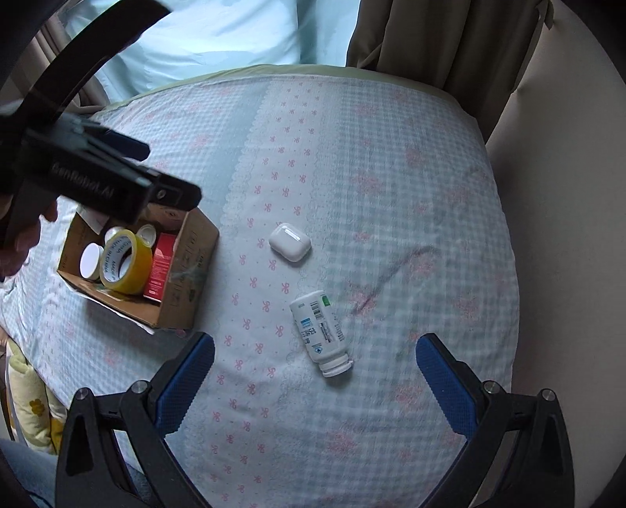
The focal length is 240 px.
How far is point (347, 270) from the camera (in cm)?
34.2
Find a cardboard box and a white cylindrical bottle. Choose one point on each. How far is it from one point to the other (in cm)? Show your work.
Cardboard box: pixel (196, 238), depth ≈ 30.3 cm
White cylindrical bottle: pixel (318, 325), depth ≈ 28.2 cm
Difference across the image ≈ 19.9 cm
Depth difference = 30.3 - 28.2 = 2.1 cm
Total distance = √(difference across the image² + depth difference²) = √(19.9² + 2.1²) = 20.0 cm
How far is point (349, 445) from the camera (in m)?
0.262
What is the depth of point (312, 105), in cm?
44.3
